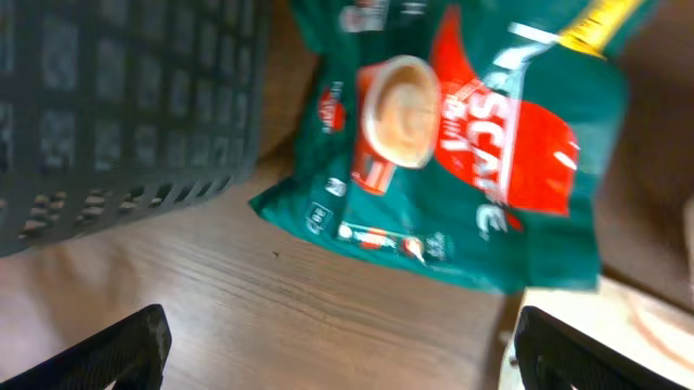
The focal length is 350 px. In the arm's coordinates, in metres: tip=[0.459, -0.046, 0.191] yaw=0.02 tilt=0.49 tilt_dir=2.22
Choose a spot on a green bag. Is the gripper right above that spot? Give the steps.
Green bag: at (461, 124)
Where the gripper would land: (403, 246)
Gap right in the image ≈ 0.030 m
Gap up in the image ≈ 0.073 m
Image right, in the arm's axes = (cos(yaw), sin(yaw)) = (cos(0.02), sin(0.02)) = (1.000, 0.020)
Image up, in the arm's axes = (-sin(yaw), cos(yaw)) = (-0.020, 1.000)
Move = gap right * image right + gap up * image up = 0.030 * (1.000, 0.020) + 0.073 * (-0.020, 1.000) = (0.029, 0.074) m
Target = tip + move = (0.459, -0.046) + (0.029, 0.074) = (0.488, 0.028) m
Distance to move = sqrt(0.029^2 + 0.074^2) = 0.079 m
Lined up (within 0.02 m)? 0.079 >= 0.02, so no
